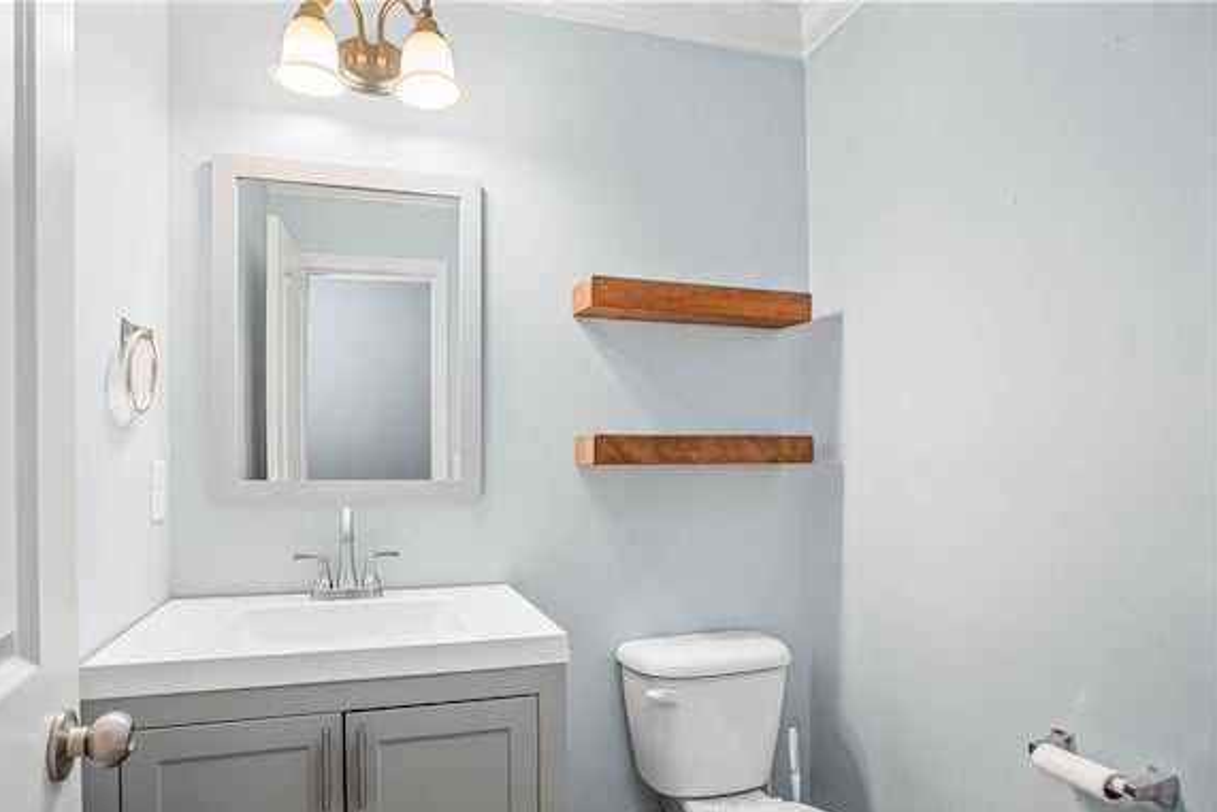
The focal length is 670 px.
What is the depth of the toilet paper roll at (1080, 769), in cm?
110.8
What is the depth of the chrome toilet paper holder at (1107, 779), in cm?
105.1
